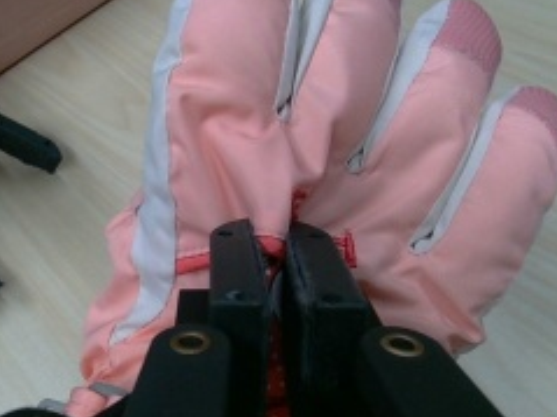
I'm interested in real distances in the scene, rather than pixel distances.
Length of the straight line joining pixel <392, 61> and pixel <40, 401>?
They're about 8 inches apart.
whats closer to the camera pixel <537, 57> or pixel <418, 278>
Pixel <418, 278> is the nearer one.
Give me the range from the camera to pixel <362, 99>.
I'd estimate 5 inches.
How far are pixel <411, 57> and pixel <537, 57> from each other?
8 inches
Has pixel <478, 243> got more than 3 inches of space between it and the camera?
yes
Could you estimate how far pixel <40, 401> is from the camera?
Close to 9 inches.
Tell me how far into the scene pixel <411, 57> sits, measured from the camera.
The depth is 5 inches.
